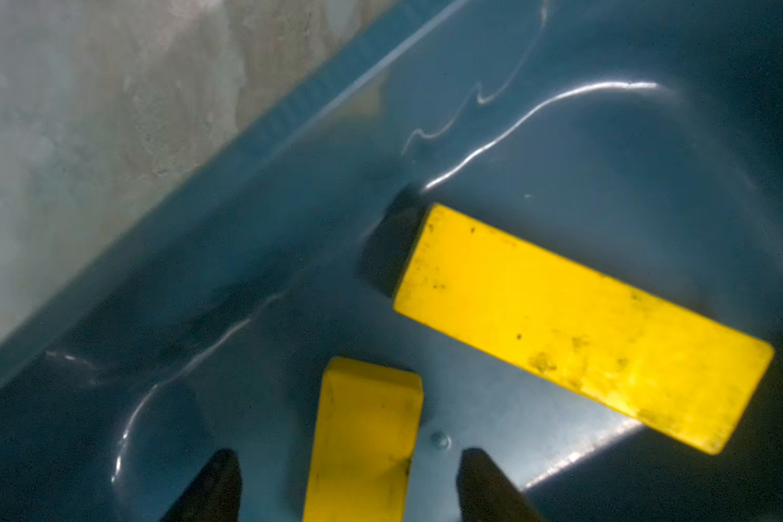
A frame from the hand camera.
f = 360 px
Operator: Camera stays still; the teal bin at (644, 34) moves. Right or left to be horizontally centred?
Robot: left
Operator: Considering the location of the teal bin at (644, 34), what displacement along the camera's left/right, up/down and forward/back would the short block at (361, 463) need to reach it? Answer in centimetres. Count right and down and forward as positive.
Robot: (6.4, -10.3, -2.0)
